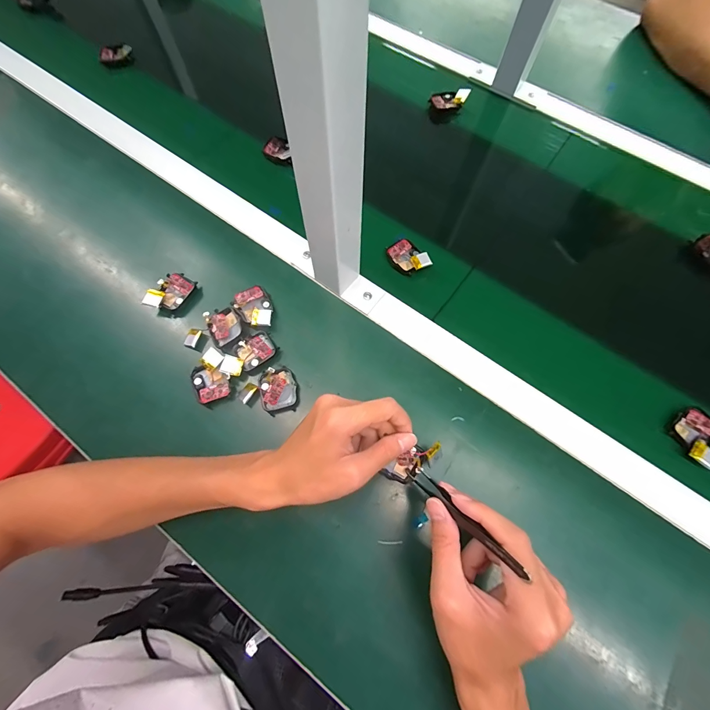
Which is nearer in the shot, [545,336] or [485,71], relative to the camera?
[545,336]

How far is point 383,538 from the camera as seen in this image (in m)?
0.312

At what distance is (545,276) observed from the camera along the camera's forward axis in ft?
3.093

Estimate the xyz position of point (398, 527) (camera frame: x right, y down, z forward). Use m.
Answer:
(0.041, 0.165, 0.314)

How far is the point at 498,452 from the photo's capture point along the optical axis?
338 millimetres

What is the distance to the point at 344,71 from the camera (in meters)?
0.183

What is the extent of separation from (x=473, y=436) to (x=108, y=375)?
0.398 meters

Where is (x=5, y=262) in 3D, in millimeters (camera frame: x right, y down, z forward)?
(-434, -115, 408)

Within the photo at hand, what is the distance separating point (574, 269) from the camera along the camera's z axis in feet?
2.991

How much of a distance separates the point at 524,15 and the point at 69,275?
2.196ft

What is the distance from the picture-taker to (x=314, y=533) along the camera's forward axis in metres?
0.315

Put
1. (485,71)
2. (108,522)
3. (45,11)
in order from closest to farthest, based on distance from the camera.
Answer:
1. (108,522)
2. (485,71)
3. (45,11)

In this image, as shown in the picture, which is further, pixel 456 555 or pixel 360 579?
pixel 360 579

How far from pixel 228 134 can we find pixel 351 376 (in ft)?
1.428

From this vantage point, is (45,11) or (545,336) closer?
(545,336)

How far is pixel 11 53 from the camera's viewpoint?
0.609m

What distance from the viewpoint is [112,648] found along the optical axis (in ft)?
1.242

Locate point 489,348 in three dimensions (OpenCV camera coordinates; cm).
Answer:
(16.2, -0.8, 39.5)

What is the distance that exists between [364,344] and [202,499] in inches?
8.58

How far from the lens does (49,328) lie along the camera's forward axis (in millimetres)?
376

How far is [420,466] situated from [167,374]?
284 millimetres

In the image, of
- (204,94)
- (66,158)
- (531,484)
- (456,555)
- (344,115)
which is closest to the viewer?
(344,115)

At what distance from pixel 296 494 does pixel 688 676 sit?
0.369 metres
